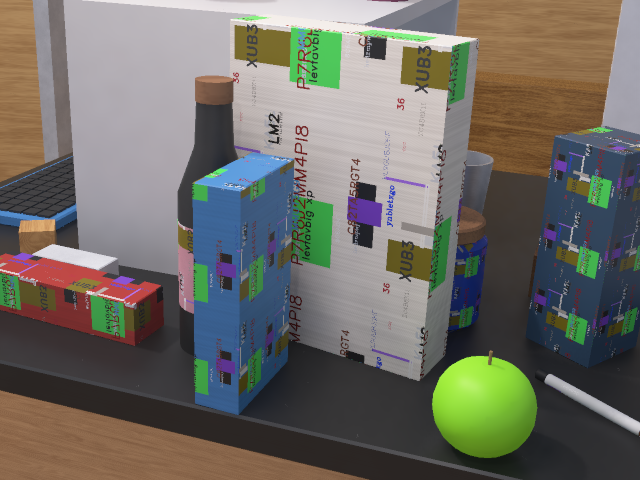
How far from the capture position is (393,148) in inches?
25.66

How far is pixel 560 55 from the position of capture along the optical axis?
3480 mm

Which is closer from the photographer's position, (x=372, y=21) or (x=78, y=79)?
(x=372, y=21)

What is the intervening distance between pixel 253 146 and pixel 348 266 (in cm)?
12.9

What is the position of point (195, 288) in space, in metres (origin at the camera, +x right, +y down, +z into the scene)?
(-0.090, 0.035, 0.621)

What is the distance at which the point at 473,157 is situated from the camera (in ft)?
3.18

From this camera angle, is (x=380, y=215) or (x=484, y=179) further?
(x=484, y=179)

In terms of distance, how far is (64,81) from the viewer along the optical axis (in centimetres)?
321.0

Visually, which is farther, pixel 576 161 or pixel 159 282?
pixel 159 282

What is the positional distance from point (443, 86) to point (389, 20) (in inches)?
9.15

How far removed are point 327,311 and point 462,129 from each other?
192 mm

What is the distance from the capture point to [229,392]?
0.64m

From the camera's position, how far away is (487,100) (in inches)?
126.03

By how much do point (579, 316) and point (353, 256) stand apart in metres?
0.20

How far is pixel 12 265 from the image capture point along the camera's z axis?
2.586ft

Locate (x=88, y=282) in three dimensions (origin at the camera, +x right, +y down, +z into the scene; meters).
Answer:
(-0.206, 0.038, 0.761)

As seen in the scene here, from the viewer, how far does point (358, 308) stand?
712mm

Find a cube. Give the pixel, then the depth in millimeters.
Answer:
(36, 235), 886 millimeters
